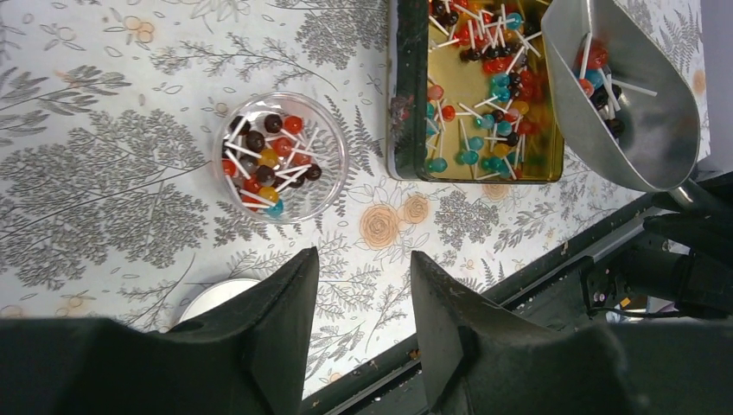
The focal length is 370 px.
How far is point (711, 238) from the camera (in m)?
0.240
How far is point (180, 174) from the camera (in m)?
0.256
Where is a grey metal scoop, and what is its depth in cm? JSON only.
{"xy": [645, 162], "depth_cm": 24.5}
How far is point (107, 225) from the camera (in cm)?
23.9
